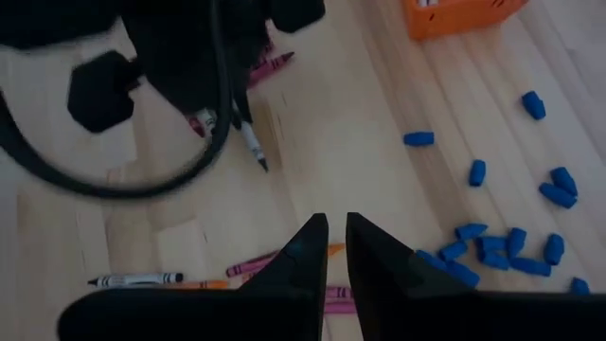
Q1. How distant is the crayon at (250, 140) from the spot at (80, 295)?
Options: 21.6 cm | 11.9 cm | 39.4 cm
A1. 21.6 cm

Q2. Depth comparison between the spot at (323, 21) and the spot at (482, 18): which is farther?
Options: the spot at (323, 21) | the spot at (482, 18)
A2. the spot at (323, 21)

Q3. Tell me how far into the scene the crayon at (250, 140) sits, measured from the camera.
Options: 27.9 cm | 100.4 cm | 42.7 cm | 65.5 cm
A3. 27.9 cm

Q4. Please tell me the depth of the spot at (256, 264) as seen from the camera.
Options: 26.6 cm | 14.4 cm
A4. 26.6 cm

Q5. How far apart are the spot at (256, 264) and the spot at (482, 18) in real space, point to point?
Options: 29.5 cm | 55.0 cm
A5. 29.5 cm

